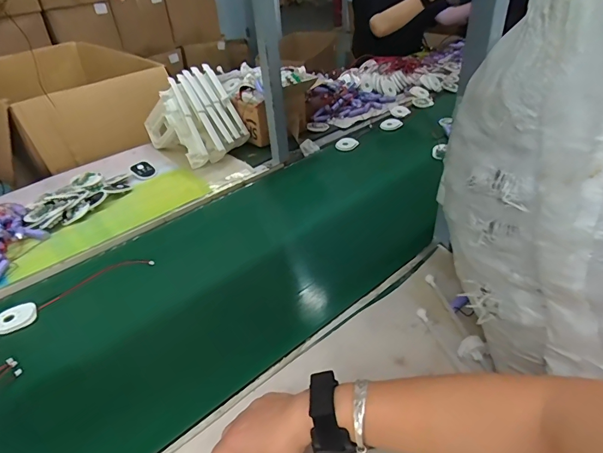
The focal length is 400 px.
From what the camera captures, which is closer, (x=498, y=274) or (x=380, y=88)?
(x=498, y=274)

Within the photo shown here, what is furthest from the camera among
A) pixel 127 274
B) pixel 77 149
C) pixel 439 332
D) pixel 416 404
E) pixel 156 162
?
pixel 77 149

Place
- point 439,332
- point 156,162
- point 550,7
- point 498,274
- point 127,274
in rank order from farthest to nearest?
point 156,162, point 127,274, point 439,332, point 498,274, point 550,7

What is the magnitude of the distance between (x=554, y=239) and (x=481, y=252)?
9.0cm

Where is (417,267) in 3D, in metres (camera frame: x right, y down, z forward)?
(0.180, 0.064, 0.617)

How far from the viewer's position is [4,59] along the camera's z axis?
148.4cm

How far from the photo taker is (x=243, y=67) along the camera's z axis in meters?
1.006

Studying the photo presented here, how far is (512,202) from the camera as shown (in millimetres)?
319

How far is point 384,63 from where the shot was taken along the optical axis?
3.979ft

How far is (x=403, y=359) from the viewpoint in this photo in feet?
1.623

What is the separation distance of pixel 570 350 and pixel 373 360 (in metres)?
0.226

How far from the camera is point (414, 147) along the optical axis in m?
1.041

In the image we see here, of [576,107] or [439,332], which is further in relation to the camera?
[439,332]

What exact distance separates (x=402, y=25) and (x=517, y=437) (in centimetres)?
142.4

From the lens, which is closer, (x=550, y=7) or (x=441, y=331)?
(x=550, y=7)

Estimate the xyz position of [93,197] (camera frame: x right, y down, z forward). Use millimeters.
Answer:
(-422, -59, 807)

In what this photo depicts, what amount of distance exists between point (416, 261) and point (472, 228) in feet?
0.838

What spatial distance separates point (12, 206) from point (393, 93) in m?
1.007

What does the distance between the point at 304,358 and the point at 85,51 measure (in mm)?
1630

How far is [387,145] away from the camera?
1056 millimetres

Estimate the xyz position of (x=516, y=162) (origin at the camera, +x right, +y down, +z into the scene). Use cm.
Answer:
(17.0, -5.0, 31.5)

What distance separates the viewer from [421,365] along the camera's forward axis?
1.593 ft

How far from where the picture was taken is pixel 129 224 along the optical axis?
2.540 ft
